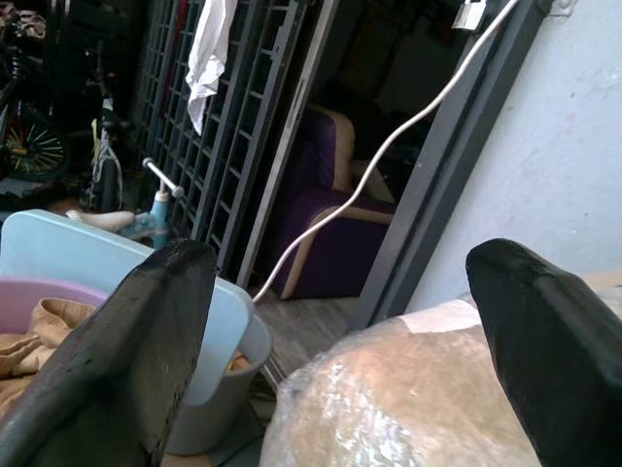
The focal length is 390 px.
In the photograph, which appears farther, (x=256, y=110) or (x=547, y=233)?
(x=256, y=110)

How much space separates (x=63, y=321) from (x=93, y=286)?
0.07 meters

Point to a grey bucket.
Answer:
[244,365]

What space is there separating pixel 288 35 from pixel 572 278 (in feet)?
4.30

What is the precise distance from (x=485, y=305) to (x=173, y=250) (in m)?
0.07

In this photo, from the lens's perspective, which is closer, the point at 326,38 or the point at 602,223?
the point at 602,223

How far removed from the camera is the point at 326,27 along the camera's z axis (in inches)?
52.20

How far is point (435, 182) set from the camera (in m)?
0.73

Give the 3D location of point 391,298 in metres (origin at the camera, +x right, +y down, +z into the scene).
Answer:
(0.166, 0.147, 0.802)

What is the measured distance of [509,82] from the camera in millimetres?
663

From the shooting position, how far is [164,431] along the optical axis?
7.2 cm

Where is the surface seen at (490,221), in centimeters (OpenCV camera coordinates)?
(32.7, -0.9, 70.7)

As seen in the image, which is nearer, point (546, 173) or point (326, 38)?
point (546, 173)

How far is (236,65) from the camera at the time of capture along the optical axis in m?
1.37

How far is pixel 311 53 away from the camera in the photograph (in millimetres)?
1353

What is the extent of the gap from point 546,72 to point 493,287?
0.69 meters

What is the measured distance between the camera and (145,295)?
0.219 feet

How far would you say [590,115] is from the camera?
58.4 centimetres
